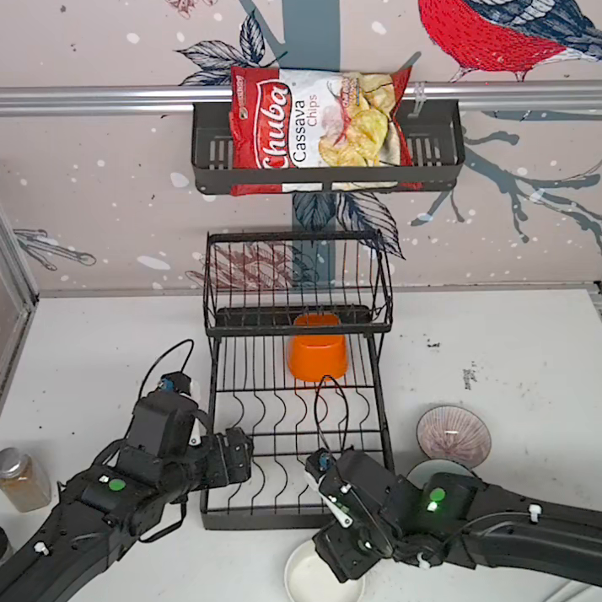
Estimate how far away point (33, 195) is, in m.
1.093
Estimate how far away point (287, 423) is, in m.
1.010
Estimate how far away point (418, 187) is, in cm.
91.8
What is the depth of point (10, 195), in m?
1.071
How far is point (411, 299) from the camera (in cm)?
122.6
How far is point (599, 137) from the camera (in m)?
1.027
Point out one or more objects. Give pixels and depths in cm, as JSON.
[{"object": "red cassava chips bag", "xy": [293, 131], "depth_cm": 88.8}, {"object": "small jar with brown contents", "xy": [18, 477], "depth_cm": 87.2}]
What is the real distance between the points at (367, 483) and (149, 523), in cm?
22.2
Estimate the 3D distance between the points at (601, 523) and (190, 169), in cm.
68.8
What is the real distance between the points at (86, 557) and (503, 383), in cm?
79.6
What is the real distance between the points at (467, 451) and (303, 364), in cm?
30.3
